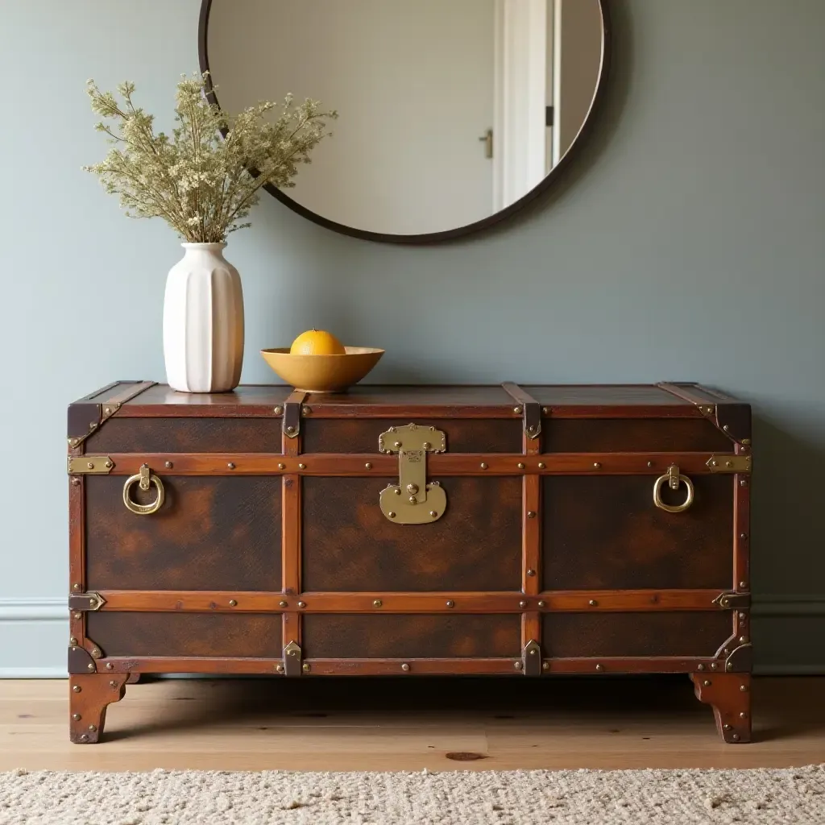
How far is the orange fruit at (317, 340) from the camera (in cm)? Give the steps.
Edge pixels: (290, 347), (344, 347)
True size ≈ 11.8 cm
Size in pixels = 344 − 290 = 54 px
Focal length ≈ 1060 px
Distance from the camera = focal length × true size / size in pixels = 1060 × 11.8 / 54 = 231.6 cm
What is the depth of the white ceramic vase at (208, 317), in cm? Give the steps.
Edge pixels: (203, 243), (202, 393)
True size ≈ 32.6 cm
Size in pixels = √((203 − 202)² + (393 − 243)²) = 150 px
Distance from the camera = focal length × true size / size in pixels = 1060 × 32.6 / 150 = 230.4 cm
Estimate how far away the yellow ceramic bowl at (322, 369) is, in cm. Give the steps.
Edge pixels: (261, 355), (384, 353)
True size ≈ 26.7 cm
Size in pixels = √((384 − 261)² + (355 − 353)²) = 123 px
Distance from the camera = focal length × true size / size in pixels = 1060 × 26.7 / 123 = 230.1 cm
